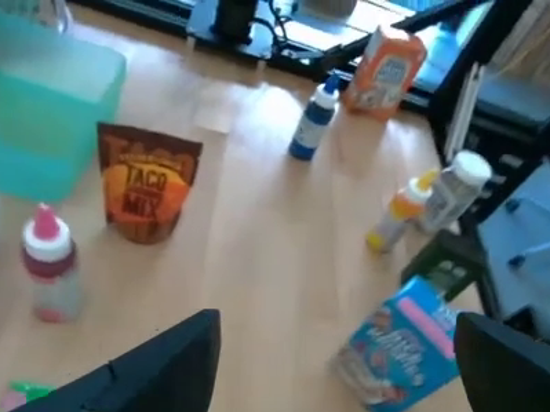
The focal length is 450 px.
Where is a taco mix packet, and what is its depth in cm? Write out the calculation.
Pixel: (148, 160)
Edge pixels: (103, 177), (186, 196)
Apparent span = sqrt((186 - 103)^2 + (196 - 177)^2) = 85 px
True span: about 7.0 cm
Depth = focal length * true span / apparent span = 450 * 7.0 / 85 = 37.1 cm
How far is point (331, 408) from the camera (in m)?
0.391
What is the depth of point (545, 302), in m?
1.878
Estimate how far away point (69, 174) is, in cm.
41.0
